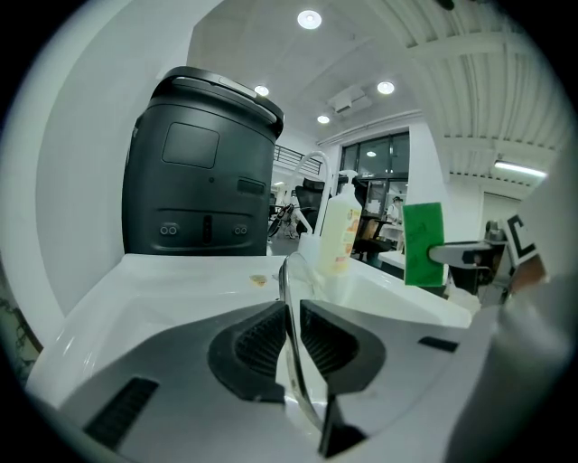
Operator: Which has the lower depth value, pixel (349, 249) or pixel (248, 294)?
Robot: pixel (248, 294)
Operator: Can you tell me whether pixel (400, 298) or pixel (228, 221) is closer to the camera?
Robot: pixel (400, 298)
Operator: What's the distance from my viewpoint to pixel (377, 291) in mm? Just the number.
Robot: 349
